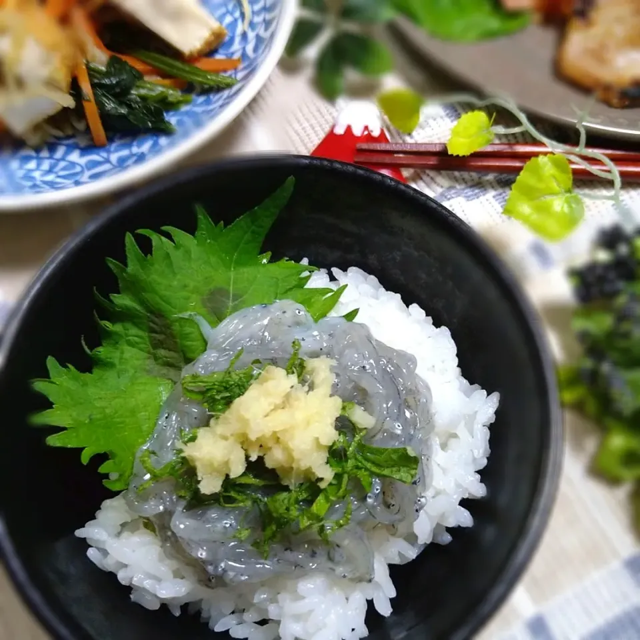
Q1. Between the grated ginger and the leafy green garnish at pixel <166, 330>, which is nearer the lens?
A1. the grated ginger

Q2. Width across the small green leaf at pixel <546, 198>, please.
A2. 20 millimetres

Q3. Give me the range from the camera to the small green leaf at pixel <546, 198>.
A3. 225 millimetres

